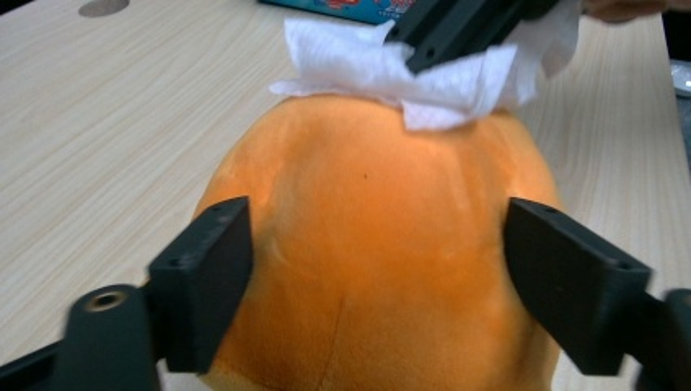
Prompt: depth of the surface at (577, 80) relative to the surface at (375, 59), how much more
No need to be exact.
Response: 156 mm.

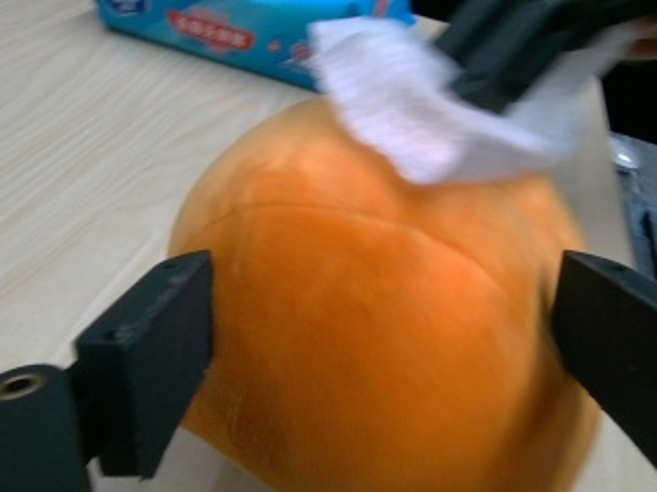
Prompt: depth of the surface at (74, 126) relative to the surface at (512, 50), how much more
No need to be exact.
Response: 132 mm.

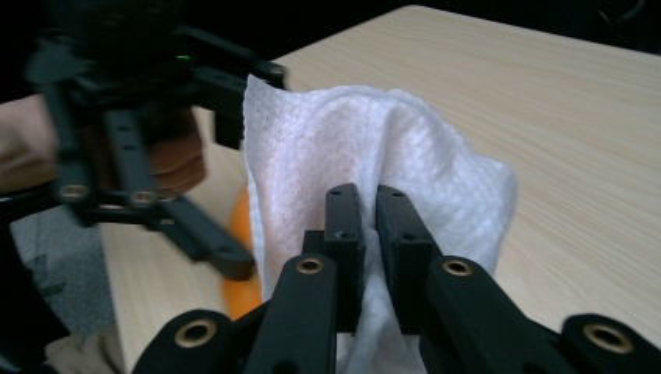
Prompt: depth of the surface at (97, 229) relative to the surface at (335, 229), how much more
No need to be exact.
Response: 1252 mm.

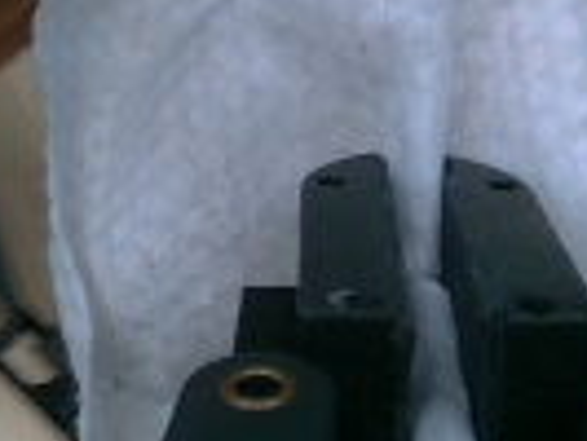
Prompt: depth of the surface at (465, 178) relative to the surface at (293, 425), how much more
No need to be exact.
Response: 37 mm.

